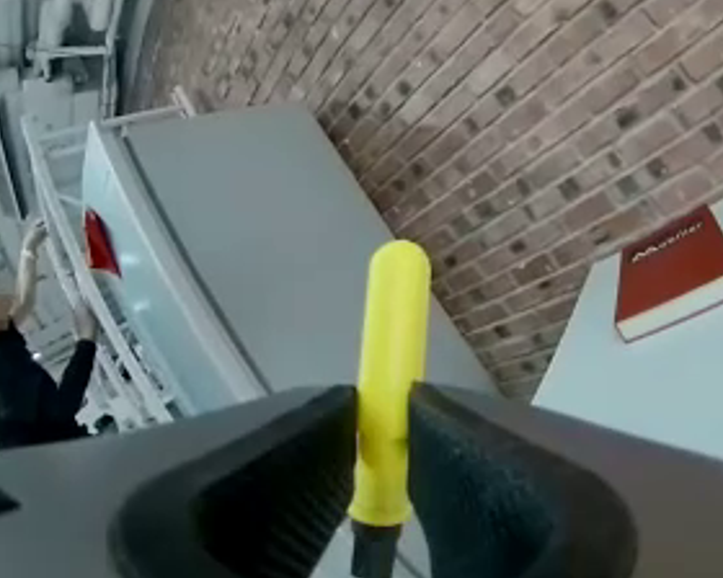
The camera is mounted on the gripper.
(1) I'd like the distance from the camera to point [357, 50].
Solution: roughly 87.5cm
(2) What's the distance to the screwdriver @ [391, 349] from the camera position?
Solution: roughly 11.8cm
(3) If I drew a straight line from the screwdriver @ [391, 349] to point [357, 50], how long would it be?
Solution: roughly 98.0cm
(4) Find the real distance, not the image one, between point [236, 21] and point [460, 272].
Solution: roughly 110.6cm
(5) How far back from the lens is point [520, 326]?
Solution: roughly 96.5cm
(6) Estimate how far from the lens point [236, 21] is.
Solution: roughly 110.5cm
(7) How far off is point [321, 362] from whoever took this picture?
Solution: roughly 76.5cm
